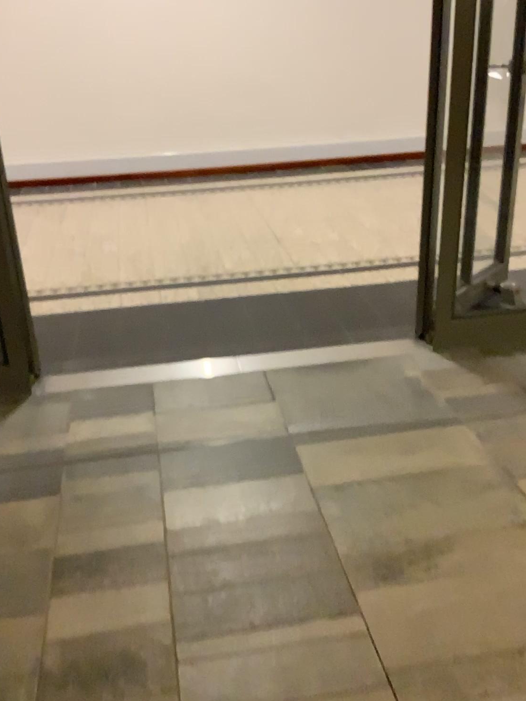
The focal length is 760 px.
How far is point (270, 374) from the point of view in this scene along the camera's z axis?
3087 millimetres

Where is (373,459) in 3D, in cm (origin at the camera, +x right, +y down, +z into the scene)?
(36, 35, 248)

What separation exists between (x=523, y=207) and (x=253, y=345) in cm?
231

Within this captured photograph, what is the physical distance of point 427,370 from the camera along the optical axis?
3.03 metres

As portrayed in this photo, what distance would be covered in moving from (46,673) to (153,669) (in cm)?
24

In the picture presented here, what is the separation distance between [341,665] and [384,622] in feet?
0.55

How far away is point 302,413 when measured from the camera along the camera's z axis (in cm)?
278

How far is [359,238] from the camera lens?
4.69m

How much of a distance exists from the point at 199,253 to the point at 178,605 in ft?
9.58

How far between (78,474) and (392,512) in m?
1.00

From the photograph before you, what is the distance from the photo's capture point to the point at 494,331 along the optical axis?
3.21 meters

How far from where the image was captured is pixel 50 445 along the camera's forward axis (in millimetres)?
2627

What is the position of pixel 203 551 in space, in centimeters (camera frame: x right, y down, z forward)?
(-16, 55, 208)

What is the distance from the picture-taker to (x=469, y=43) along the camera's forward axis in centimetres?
279

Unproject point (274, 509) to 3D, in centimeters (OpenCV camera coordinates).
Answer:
(3, 47, 225)

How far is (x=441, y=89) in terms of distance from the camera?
9.38ft

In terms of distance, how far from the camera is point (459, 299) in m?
3.45

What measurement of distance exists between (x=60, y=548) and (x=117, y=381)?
104 cm
